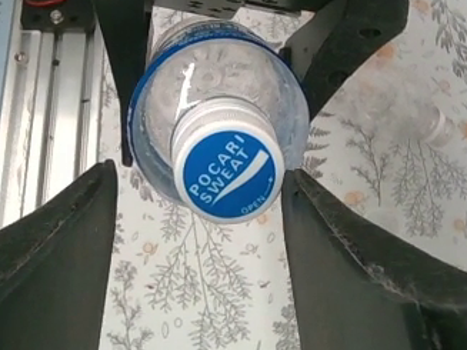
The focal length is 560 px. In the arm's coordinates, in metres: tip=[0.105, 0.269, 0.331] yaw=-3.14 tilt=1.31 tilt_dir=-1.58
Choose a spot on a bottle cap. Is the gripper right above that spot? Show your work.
Bottle cap: pixel (226, 153)
Going straight down, the gripper lands at: (199, 180)
Gap right in the picture ≈ 0.006 m
Gap up in the picture ≈ 0.006 m
Picture right, in the arm's axes = (cos(yaw), sin(yaw)) = (cos(-3.14), sin(-3.14)) = (-1.000, -0.002)
Picture up, in the arm's axes = (-sin(yaw), cos(yaw)) = (0.002, -1.000)
Move = gap right * picture right + gap up * picture up = 0.006 * (-1.000, -0.002) + 0.006 * (0.002, -1.000) = (-0.006, -0.006) m
Target = tip + move = (0.105, 0.269) + (-0.006, -0.006) = (0.099, 0.263) m
Distance to move = sqrt((-0.006)^2 + (-0.006)^2) = 0.008 m
Lined up (within 0.02 m)? 0.008 < 0.02, so yes
